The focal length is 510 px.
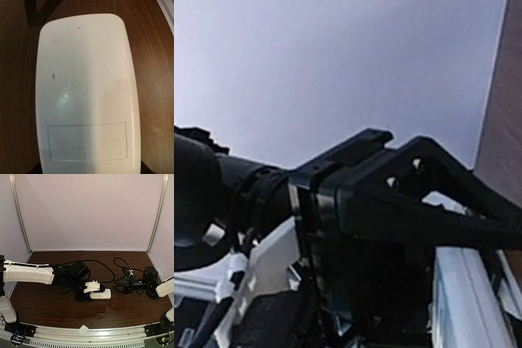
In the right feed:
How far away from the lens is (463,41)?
741mm

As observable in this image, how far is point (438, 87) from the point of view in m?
0.770

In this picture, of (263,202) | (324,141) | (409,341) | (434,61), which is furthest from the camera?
(324,141)

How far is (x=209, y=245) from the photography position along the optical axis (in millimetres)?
265

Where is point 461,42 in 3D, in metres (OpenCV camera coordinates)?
(0.170, -0.201, 0.742)

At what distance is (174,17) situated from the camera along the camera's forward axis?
77.1cm

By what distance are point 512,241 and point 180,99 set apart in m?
0.724

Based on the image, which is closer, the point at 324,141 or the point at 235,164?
the point at 235,164

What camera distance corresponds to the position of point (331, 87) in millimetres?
787

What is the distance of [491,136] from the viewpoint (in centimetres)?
67.9

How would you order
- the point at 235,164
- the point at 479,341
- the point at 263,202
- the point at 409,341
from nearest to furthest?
the point at 479,341
the point at 409,341
the point at 263,202
the point at 235,164

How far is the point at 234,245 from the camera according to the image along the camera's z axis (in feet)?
0.866

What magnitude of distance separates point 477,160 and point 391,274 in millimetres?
553

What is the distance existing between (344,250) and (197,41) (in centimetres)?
66.8

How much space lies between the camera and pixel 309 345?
0.684 feet

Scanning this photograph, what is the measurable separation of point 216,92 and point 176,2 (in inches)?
6.39

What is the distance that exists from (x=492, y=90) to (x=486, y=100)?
0.023 metres

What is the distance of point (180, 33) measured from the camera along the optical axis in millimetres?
779

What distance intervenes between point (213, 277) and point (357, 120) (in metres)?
0.403

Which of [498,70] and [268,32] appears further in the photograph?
[268,32]

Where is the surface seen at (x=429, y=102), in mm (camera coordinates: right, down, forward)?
(127, -112, 780)

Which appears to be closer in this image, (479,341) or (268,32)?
(479,341)

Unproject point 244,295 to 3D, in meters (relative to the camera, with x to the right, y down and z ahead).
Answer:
(-0.043, 0.049, 0.200)
